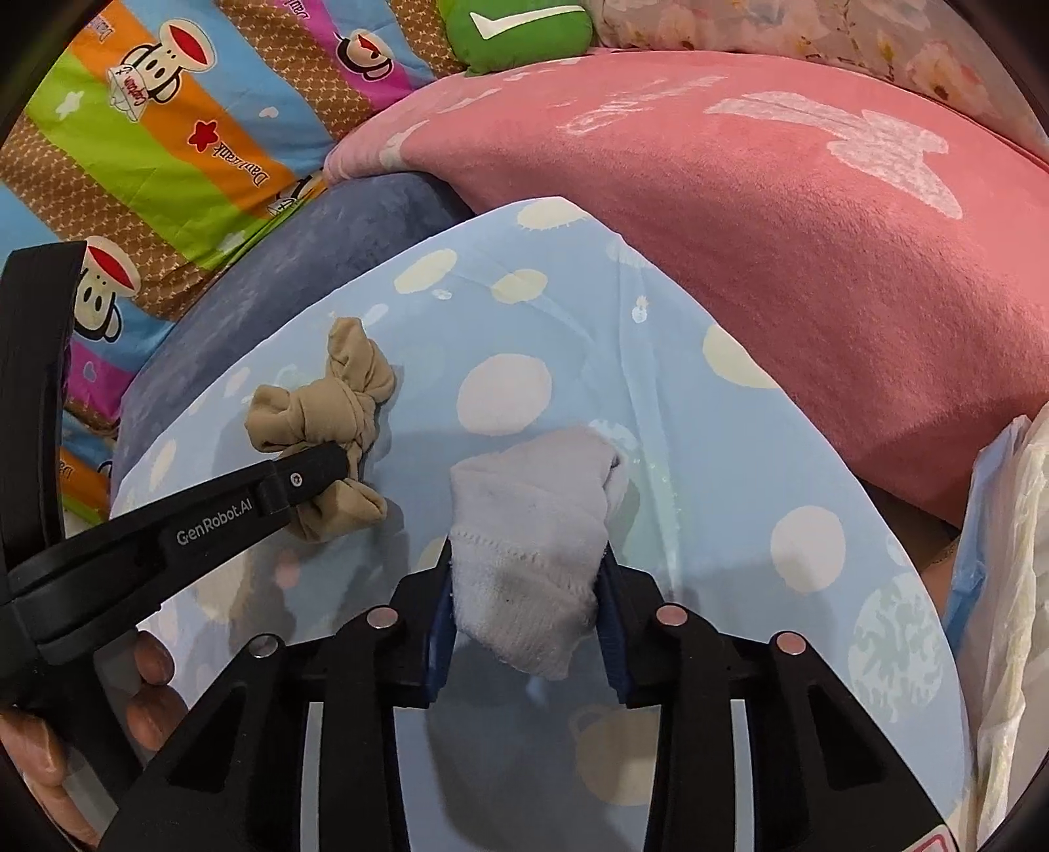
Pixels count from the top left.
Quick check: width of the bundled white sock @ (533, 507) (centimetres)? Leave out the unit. 3.9
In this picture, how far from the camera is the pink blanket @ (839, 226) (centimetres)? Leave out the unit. 15.5
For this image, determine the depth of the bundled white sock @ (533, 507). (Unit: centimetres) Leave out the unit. 10.2
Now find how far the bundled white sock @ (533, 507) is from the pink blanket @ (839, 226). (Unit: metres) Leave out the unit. 0.230
